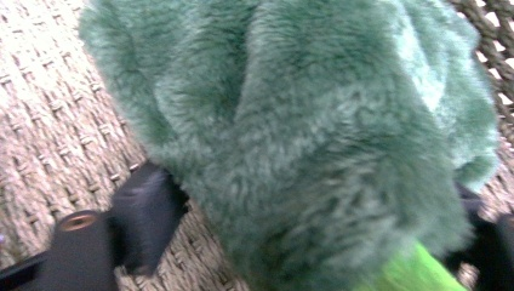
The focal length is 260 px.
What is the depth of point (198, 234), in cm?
13.4
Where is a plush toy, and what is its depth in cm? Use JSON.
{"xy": [306, 104], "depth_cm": 5.6}
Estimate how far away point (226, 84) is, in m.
0.06
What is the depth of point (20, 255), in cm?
12.5
